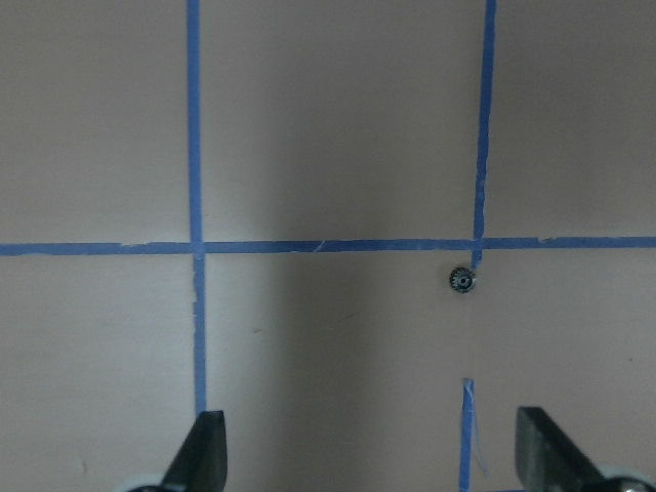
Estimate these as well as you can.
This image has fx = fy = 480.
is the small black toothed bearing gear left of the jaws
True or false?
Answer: false
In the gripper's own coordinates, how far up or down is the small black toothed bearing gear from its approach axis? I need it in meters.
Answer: up: 0.002 m
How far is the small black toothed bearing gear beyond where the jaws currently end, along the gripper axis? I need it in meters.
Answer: 0.261 m
